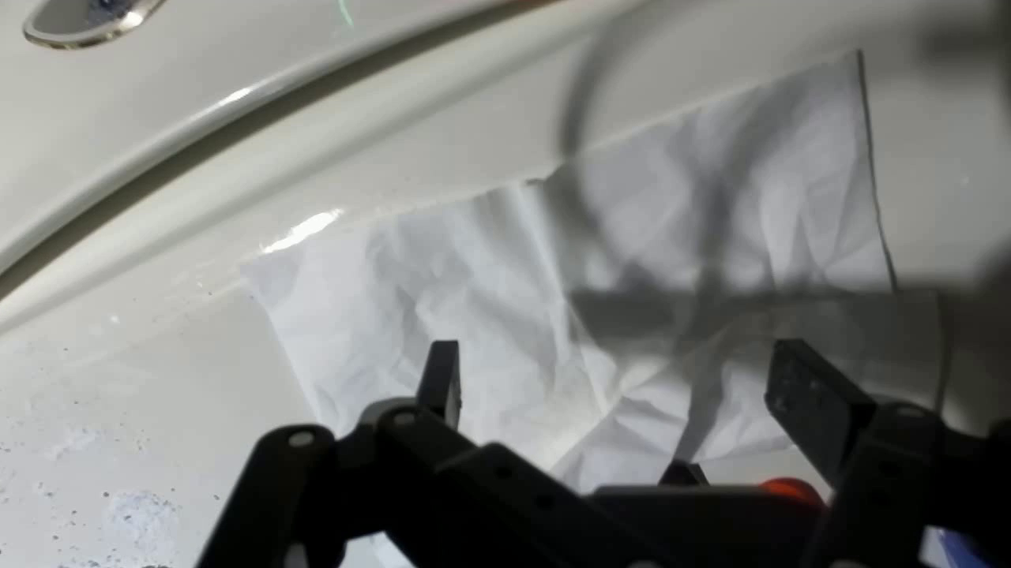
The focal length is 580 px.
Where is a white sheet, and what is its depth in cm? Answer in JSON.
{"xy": [616, 278], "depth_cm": 19.9}
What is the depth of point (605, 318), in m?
0.205
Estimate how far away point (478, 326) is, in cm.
21.2
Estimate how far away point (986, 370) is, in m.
0.200
